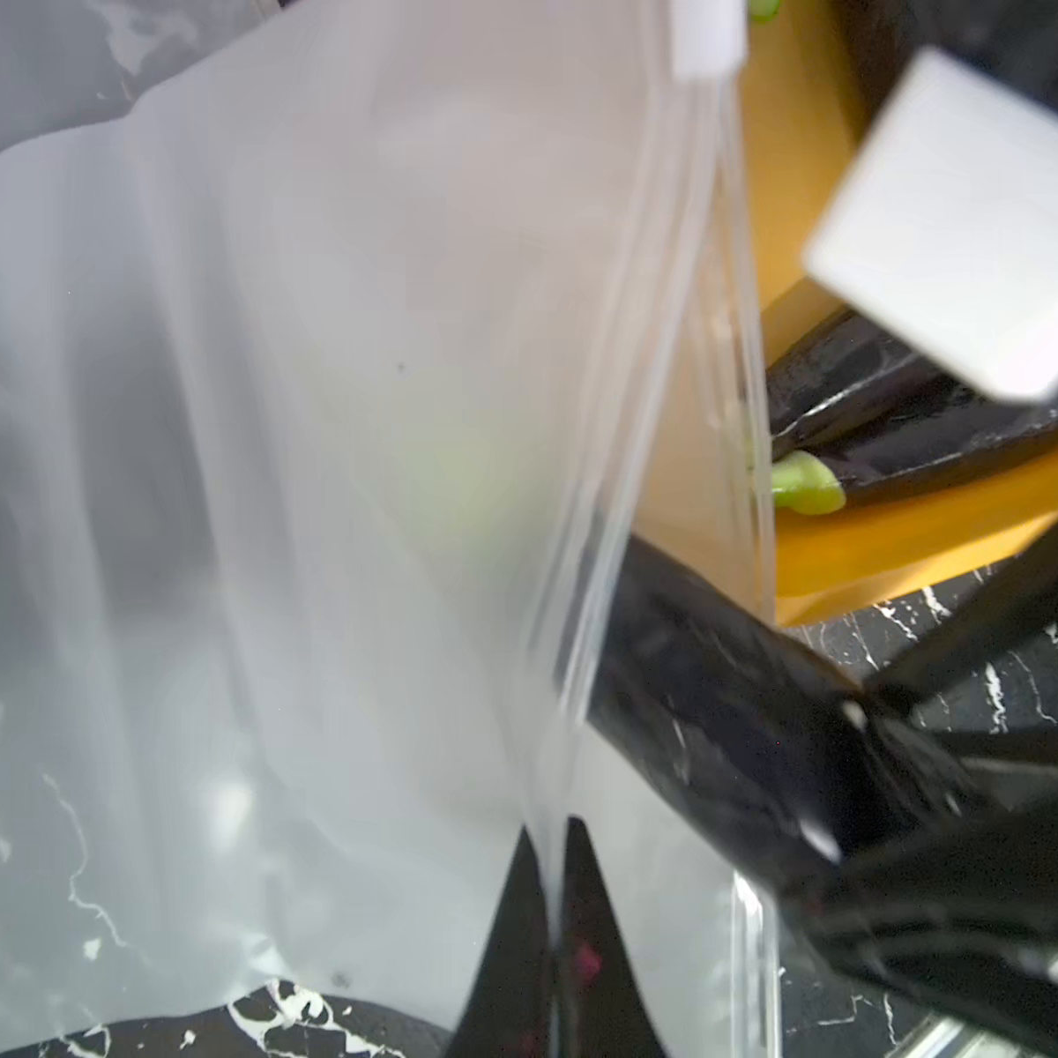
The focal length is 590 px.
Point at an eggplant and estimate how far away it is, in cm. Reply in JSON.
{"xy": [948, 438], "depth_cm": 21.4}
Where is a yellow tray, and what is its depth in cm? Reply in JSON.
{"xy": [860, 556], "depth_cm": 18.4}
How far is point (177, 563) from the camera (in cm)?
19.1
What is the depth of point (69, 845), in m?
0.186
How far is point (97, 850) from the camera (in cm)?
18.7
